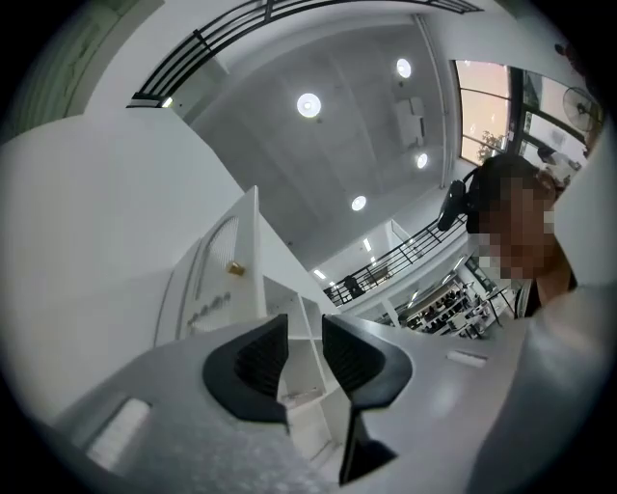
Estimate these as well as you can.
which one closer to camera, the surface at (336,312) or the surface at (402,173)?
The surface at (336,312)
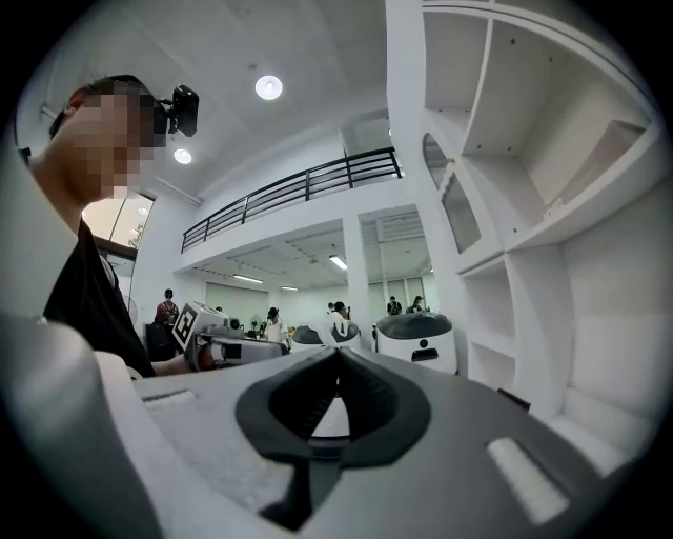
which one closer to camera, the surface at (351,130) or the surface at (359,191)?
The surface at (359,191)
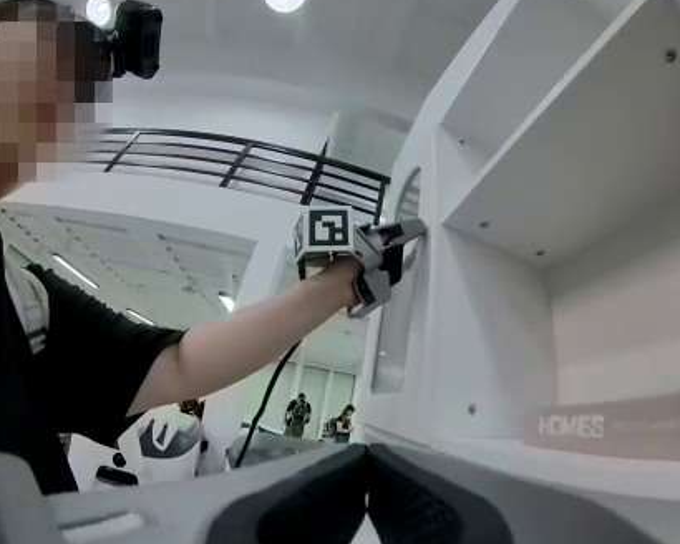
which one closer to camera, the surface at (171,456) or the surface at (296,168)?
The surface at (171,456)
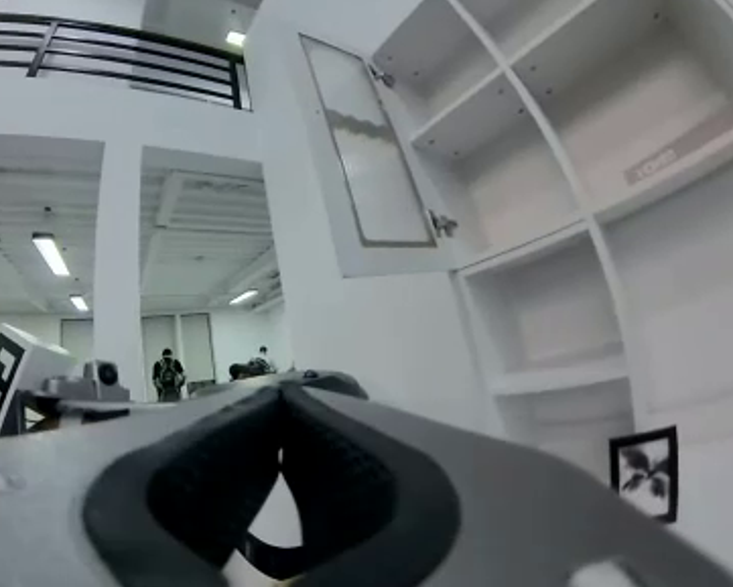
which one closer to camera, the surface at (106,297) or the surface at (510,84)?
The surface at (510,84)
